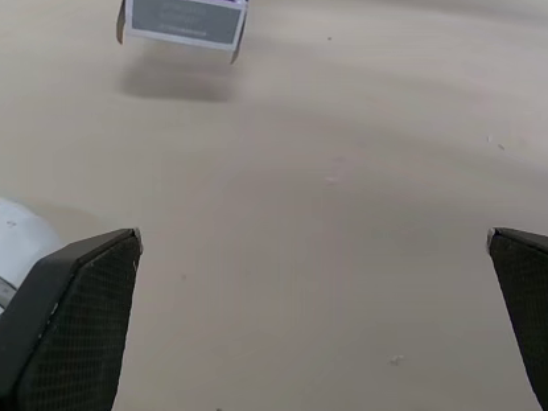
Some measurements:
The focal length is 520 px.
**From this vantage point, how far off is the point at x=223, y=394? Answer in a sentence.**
The camera is 0.137 m from the point at x=223, y=394.

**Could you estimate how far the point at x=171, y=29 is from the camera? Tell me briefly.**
Looks like 0.259 m.

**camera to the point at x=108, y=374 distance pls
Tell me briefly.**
Maybe 0.083 m.

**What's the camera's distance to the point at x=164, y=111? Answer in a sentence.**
That's 0.266 m.

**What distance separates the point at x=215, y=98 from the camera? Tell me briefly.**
Depth: 0.276 m.

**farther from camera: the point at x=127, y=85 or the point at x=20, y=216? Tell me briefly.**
the point at x=127, y=85

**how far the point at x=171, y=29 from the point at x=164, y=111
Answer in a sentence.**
It comes to 0.040 m.

